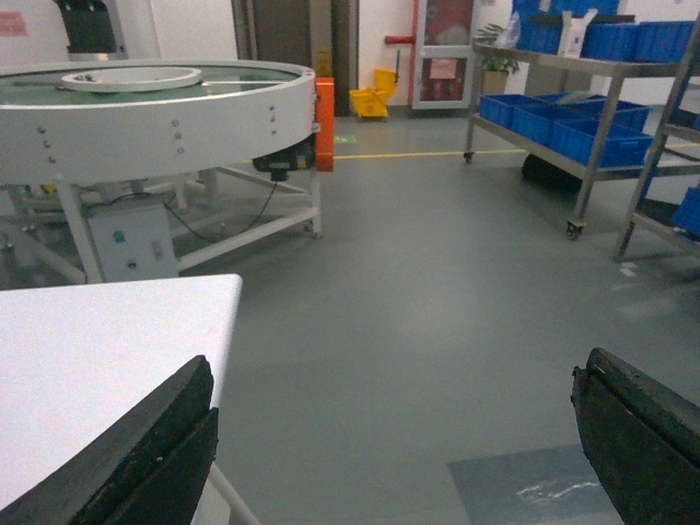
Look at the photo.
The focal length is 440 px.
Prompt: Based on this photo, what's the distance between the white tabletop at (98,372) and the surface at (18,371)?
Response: 0.089 meters

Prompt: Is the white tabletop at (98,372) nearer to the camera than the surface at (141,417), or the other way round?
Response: The surface at (141,417)

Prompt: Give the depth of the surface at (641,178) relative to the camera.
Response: 2.110 meters

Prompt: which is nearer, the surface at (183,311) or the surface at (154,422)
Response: The surface at (154,422)

